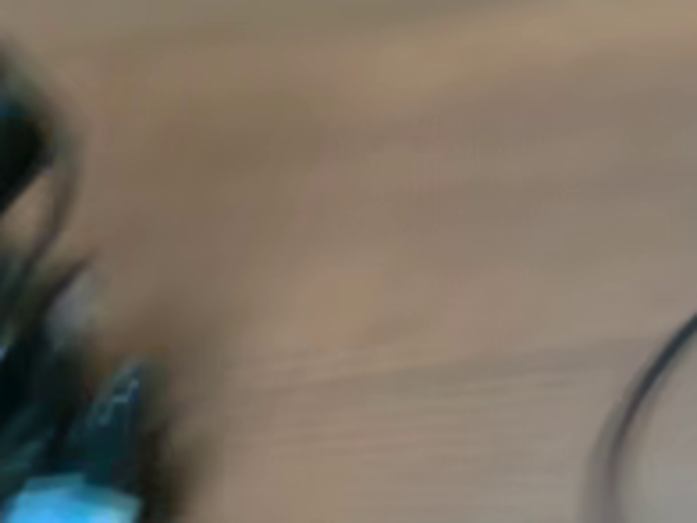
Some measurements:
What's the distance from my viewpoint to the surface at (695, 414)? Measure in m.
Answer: Around 0.499 metres
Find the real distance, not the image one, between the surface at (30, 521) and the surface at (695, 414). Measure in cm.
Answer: Around 31.7 centimetres
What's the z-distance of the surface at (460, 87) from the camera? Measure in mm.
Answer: Around 682 millimetres
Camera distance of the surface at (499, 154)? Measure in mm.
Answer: Around 638 millimetres
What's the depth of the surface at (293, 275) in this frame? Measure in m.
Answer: Around 0.628 metres
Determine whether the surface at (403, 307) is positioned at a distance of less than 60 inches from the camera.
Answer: Yes
